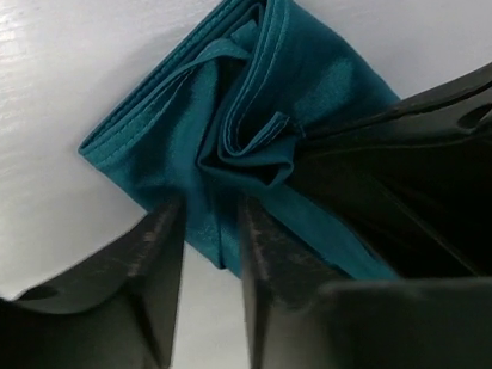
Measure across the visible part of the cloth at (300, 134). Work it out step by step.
Actual size ≈ 9.1 cm
Endpoints: (202, 253), (362, 60)
Apparent size = √((362 − 202)² + (253 − 60)²) = 251 px
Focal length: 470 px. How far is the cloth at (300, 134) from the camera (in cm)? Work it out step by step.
Depth = focal length × actual size ÷ apparent size = 470 × 9.1 ÷ 251 = 17.0 cm
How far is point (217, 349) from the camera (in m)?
0.201
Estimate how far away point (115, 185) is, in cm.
16.4
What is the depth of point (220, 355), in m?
0.202
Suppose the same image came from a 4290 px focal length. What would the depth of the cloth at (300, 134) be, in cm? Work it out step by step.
Depth = focal length × actual size ÷ apparent size = 4290 × 9.1 ÷ 251 = 155.5 cm
